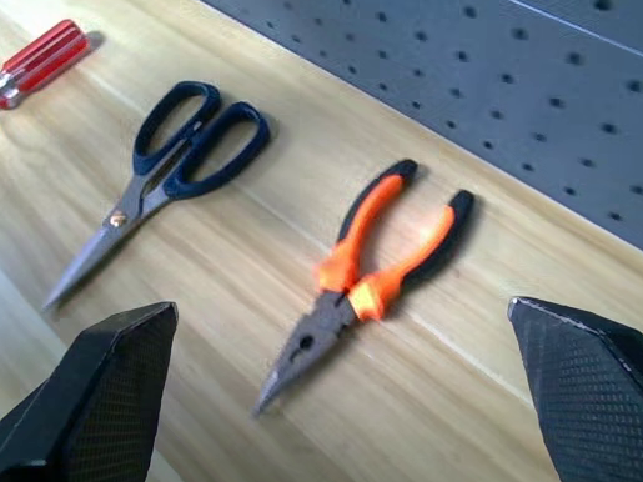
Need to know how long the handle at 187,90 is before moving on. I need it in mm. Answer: Roughly 74 mm.
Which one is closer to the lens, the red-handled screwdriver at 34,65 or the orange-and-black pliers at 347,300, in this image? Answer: The orange-and-black pliers.
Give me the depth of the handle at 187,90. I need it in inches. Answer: Roughly 13 in.
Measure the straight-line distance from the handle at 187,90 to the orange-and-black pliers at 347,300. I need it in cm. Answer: Roughly 19 cm.
